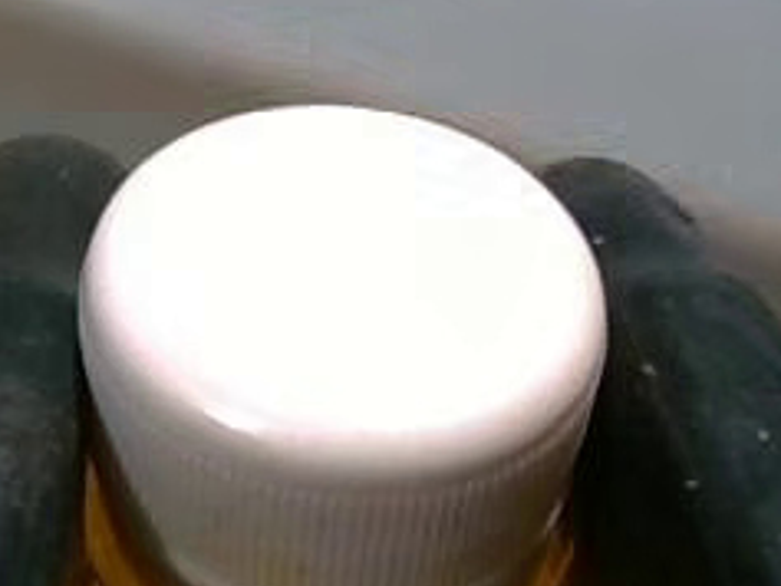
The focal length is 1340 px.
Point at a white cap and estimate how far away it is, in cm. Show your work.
Location: (344, 320)
Edges: (83, 288), (575, 437)
Apparent span = sqrt((575 - 83)^2 + (437 - 288)^2) = 514 px
Real span: about 2.6 cm
Depth = focal length * real span / apparent span = 1340 * 2.6 / 514 = 6.8 cm
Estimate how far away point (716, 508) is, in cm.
6.3
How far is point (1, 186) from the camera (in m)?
0.082
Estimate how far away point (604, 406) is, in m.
0.073
